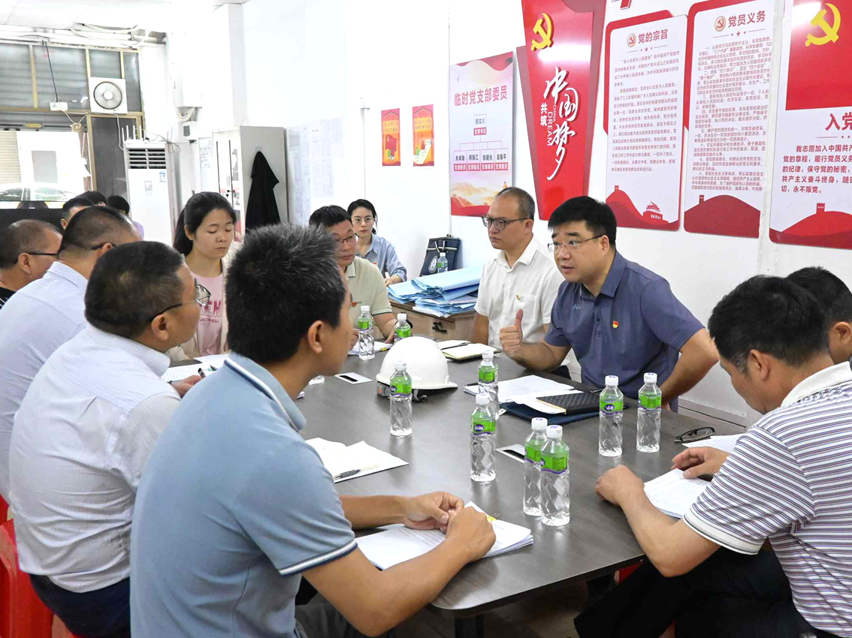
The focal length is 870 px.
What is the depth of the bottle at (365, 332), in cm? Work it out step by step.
Endpoints: (365, 304), (364, 359)
True size ≈ 20.1 cm
Apparent size = √((365 − 364)² + (359 − 304)²) = 55 px
Depth = focal length × true size ÷ apparent size = 870 × 20.1 ÷ 55 = 317.9 cm
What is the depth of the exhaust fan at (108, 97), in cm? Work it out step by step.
Endpoints: (89, 96), (126, 96)
True size ≈ 43.3 cm
Apparent size = 126 − 89 = 37 px
Depth = focal length × true size ÷ apparent size = 870 × 43.3 ÷ 37 = 1018.1 cm
